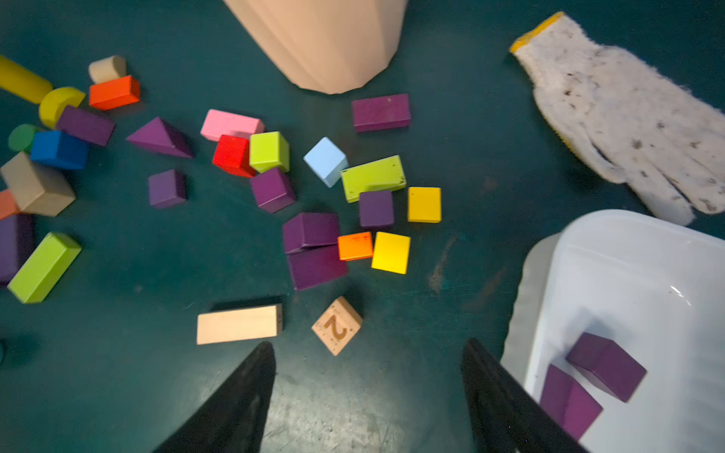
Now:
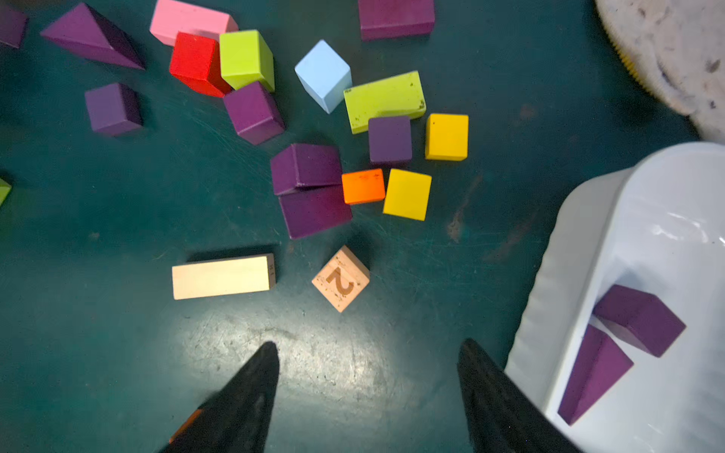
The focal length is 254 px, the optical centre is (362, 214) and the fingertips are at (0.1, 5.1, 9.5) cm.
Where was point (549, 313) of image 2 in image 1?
[520, 357]
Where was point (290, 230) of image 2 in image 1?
[295, 283]
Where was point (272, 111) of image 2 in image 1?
[286, 189]
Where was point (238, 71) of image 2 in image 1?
[262, 160]
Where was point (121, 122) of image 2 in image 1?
[172, 198]
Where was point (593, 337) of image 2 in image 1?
[563, 382]
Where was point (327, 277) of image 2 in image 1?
[325, 323]
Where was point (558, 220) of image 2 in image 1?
[524, 273]
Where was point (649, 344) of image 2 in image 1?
[614, 388]
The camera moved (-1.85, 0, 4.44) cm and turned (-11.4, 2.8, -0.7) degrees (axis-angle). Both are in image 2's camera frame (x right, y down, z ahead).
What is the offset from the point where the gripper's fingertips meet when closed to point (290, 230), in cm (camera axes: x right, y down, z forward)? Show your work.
Match in image 1: (295, 283)
Lens distortion: small
Without the rotation = (295, 283) rotated by (11.4, -2.8, 0.7) degrees = (283, 231)
Shift in x = 283 - 290 = -7 px, too small to triangulate
Estimated depth ~ 17.0 cm
Right of the camera = (x - centre x) * depth / focal length = (290 - 362) * 17.0 / 254 = -4.8 cm
Down from the camera = (y - centre y) * depth / focal length = (230 - 214) * 17.0 / 254 = 1.1 cm
From the fingertips = (right, down, depth) - fingertips = (-4.8, 1.1, 17.0) - (0.1, 5.1, 9.5) = (-4.9, -4.0, 7.5) cm
Between the fingers? no
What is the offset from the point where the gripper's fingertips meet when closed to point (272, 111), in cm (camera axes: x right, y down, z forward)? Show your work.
Match in image 1: (286, 189)
Lens distortion: small, but non-square pixels can throw off triangulation
Estimated depth ~ 18.9 cm
Right of the camera ~ -6.7 cm
Down from the camera ~ -7.1 cm
From the fingertips = (right, down, depth) - fingertips = (-6.7, -7.1, 18.9) - (0.1, 5.1, 9.5) = (-6.8, -12.2, 9.4) cm
Between the fingers? no
